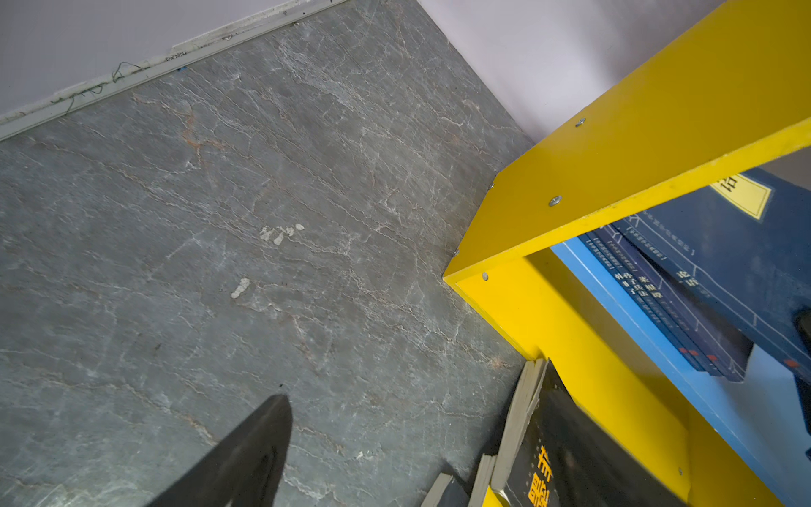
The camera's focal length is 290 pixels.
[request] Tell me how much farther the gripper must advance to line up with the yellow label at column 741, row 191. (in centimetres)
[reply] approximately 17.9 centimetres
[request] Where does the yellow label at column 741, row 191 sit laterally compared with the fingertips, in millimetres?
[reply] right by 292 millimetres
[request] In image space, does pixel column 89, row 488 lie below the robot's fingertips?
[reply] yes
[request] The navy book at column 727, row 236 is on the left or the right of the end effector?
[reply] right
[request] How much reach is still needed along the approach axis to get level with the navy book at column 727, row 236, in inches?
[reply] approximately 6.1 inches
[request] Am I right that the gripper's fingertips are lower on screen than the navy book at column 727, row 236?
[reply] yes
